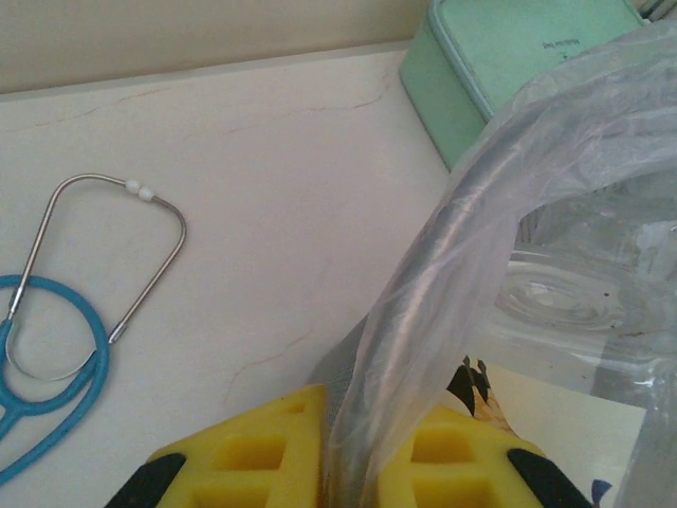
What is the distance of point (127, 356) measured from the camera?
12.52 inches

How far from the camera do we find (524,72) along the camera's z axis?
393 mm

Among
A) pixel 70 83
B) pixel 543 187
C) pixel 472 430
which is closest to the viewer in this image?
pixel 472 430

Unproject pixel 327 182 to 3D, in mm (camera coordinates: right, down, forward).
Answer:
(-11, -69, 407)

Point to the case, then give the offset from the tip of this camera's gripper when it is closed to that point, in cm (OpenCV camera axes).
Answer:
(507, 54), offset (15.9, -22.5, 30.1)

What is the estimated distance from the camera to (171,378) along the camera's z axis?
1.048 ft

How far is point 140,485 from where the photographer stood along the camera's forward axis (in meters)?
0.057

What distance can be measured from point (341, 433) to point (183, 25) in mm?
431

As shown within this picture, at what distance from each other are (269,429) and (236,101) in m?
0.401

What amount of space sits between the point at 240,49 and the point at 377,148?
181 mm

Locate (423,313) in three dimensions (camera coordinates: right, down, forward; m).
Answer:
(0.016, 0.011, 0.077)

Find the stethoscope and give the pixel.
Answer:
(62, 318)

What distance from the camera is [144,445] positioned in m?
0.300

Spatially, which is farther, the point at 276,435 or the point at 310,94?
the point at 310,94

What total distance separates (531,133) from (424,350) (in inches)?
2.30

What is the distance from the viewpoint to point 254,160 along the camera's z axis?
399 millimetres

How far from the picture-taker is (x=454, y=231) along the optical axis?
0.084 m

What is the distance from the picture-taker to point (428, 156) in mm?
445

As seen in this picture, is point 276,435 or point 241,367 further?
point 241,367
